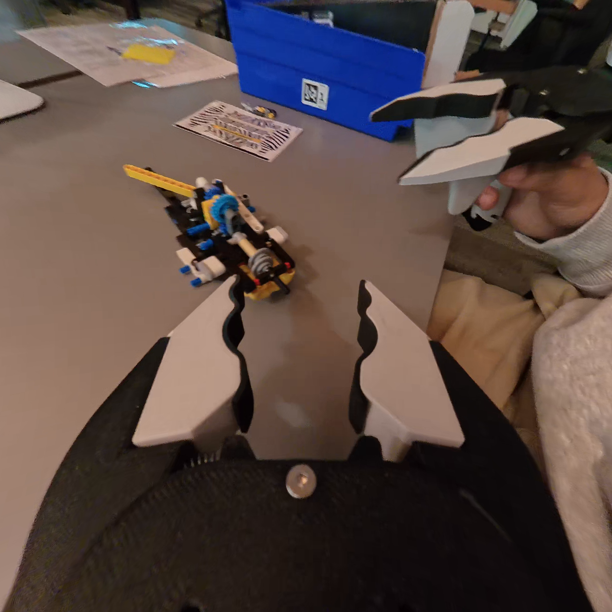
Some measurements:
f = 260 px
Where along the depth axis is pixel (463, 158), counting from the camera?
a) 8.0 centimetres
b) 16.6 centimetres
b)
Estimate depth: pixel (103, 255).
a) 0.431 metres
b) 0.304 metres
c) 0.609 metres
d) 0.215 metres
d)
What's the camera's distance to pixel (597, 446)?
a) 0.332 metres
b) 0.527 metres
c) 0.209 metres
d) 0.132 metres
d)
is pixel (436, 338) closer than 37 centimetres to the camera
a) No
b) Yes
b)
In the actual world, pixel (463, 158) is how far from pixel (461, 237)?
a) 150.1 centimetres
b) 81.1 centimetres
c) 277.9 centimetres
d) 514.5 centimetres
a)
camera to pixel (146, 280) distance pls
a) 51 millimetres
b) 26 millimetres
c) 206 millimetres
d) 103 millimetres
c)
